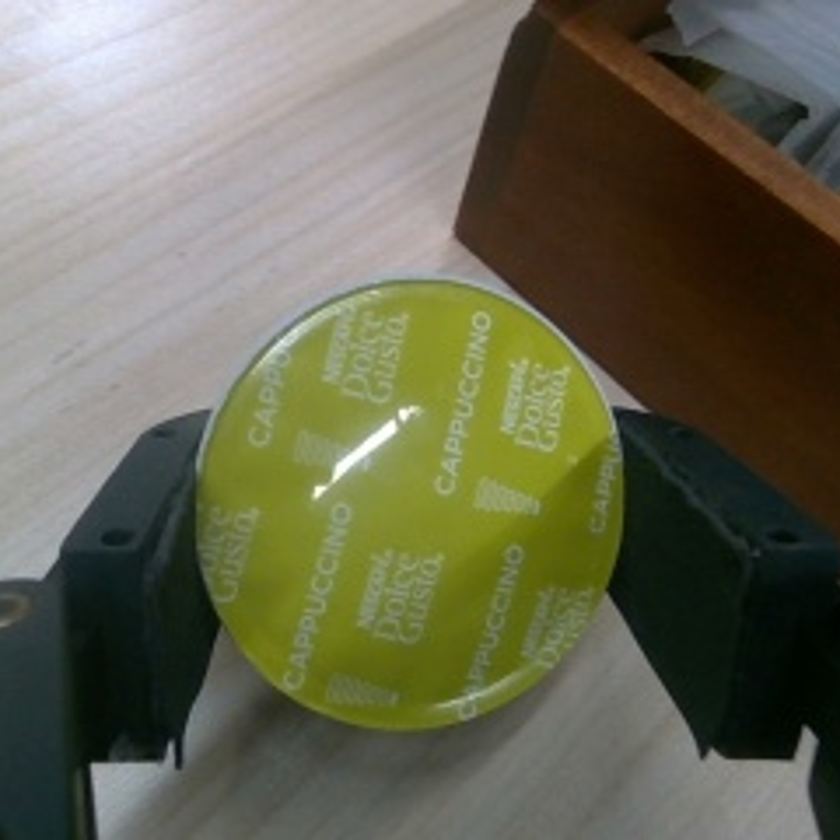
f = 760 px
width of the yellow Dolce Gusto capsule? A rough figure will do.
5 centimeters.
How far is the yellow Dolce Gusto capsule from me, looking through this camera? A rough figure will do.
8 centimeters.
